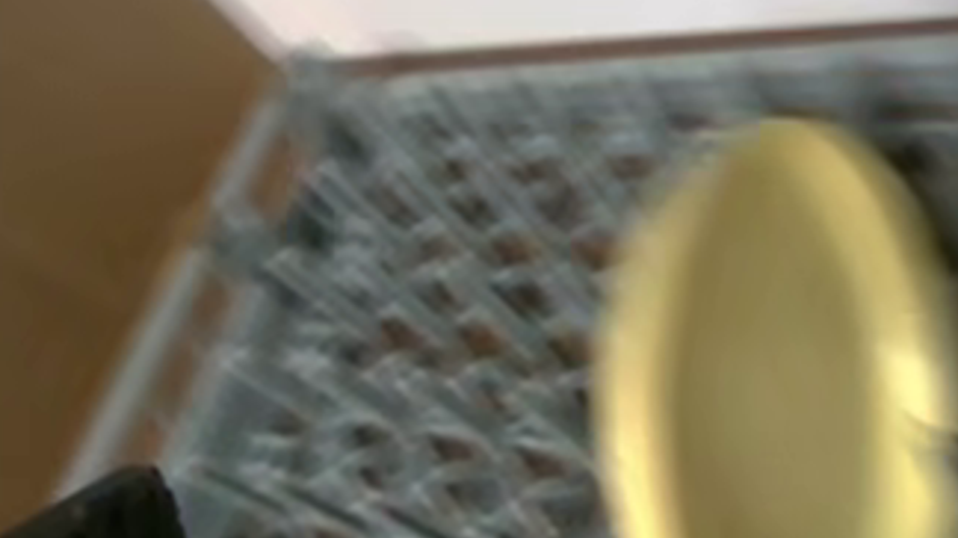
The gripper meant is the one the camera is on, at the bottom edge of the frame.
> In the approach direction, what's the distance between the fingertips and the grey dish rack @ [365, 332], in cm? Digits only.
36.6
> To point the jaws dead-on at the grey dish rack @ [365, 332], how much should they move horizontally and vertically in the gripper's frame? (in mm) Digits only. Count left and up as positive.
(117, -232)
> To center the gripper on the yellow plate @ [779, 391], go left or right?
right
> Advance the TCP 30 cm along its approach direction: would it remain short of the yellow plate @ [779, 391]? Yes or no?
no
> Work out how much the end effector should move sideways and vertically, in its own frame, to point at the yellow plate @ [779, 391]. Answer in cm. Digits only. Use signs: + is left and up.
(-6.8, -13.4)
